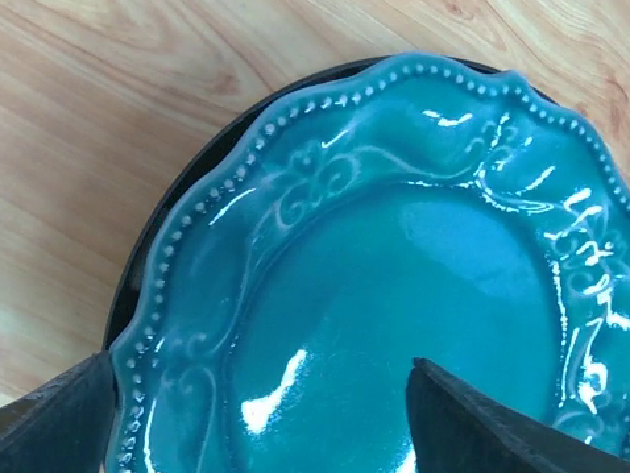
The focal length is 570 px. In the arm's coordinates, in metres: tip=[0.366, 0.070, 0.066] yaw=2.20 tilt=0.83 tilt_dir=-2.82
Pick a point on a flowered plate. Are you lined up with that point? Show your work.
Flowered plate: pixel (413, 224)
Where the gripper would land if lowered straight down: (241, 356)
Error right in the image ≈ 0.058 m
Error up in the image ≈ 0.039 m
Image right, in the arm's axes = (cos(yaw), sin(yaw)) = (cos(2.20), sin(2.20)) = (-0.589, 0.808)
Image up, in the arm's axes = (-sin(yaw), cos(yaw)) = (-0.808, -0.589)
Move = error right * image right + error up * image up = 0.058 * (-0.589, 0.808) + 0.039 * (-0.808, -0.589) = (-0.066, 0.024) m
New position = tip + move = (0.366, 0.070) + (-0.066, 0.024) = (0.300, 0.094) m
Length of the move = sqrt((-0.066)^2 + 0.024^2) = 0.070 m
Lined up (within 0.02 m)? 0.070 >= 0.02, so no
